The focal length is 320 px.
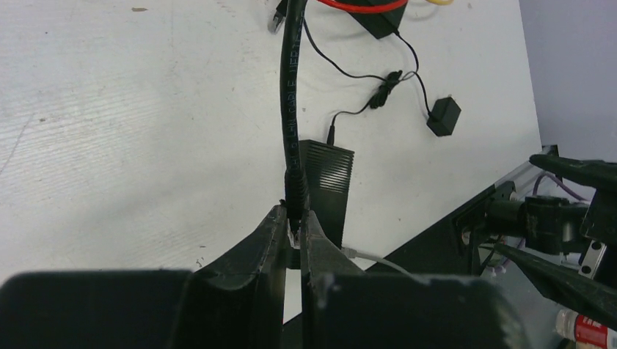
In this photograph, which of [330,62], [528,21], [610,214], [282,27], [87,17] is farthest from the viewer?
[528,21]

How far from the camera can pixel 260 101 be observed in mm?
341

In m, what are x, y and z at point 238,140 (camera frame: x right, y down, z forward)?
(-0.073, -0.035, 0.327)

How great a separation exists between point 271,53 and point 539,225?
444 millimetres

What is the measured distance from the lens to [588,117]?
646mm

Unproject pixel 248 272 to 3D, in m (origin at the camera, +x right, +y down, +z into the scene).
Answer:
(-0.014, 0.023, 0.075)

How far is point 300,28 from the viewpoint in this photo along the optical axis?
116mm

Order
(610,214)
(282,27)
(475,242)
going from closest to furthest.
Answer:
(610,214) < (282,27) < (475,242)

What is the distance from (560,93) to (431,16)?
388mm

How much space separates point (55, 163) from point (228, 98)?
0.16 metres

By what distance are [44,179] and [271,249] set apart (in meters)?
0.25

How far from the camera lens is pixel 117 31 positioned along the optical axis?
10.64 inches

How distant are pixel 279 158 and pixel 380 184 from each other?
15.6 centimetres

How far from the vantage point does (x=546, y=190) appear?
699 mm

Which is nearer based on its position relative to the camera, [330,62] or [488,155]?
[330,62]

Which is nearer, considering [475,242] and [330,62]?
[330,62]

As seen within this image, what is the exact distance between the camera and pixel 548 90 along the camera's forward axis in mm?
681

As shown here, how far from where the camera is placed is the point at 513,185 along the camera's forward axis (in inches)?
24.19

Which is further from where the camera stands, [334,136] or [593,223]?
[334,136]

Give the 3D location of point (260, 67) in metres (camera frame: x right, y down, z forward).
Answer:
(-0.051, -0.115, 0.341)

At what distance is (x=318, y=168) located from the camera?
347mm

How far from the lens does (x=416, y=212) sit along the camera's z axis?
0.47m

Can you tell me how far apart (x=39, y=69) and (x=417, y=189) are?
448 mm
